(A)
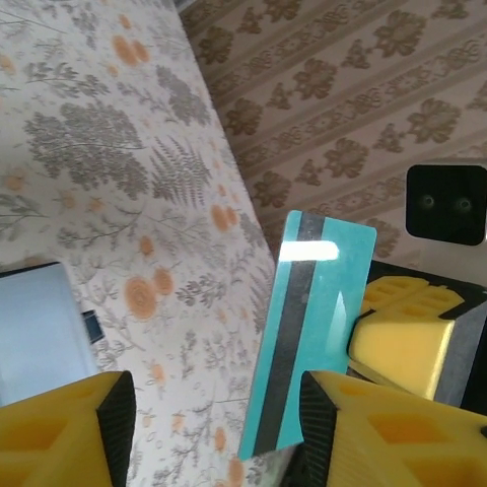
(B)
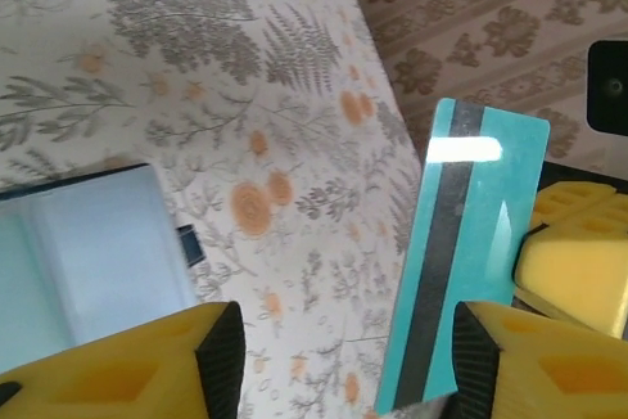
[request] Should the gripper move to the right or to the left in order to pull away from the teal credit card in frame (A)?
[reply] left
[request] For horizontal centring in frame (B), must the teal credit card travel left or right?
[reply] left
